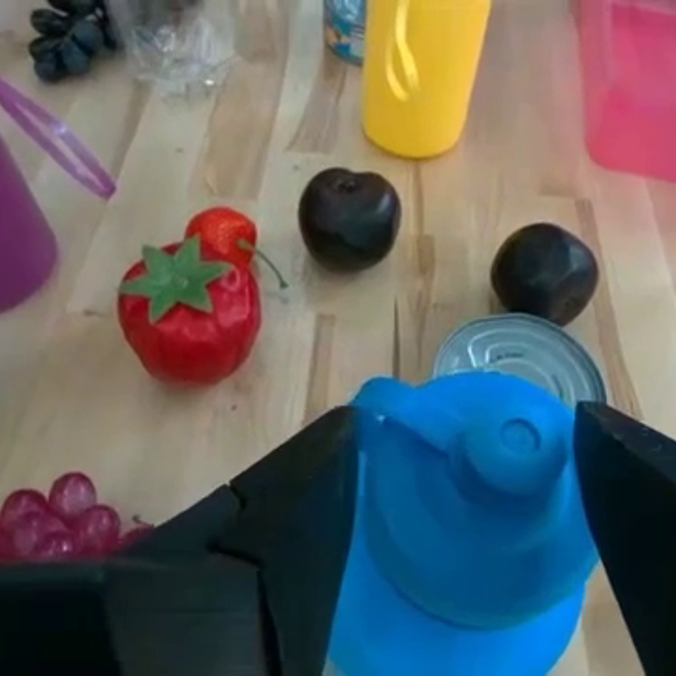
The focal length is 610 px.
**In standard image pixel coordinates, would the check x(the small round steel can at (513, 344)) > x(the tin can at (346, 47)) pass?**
Yes.

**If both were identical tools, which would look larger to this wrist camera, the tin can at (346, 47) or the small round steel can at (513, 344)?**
The small round steel can.

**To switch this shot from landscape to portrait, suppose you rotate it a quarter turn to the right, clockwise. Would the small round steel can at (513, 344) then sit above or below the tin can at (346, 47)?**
Below.

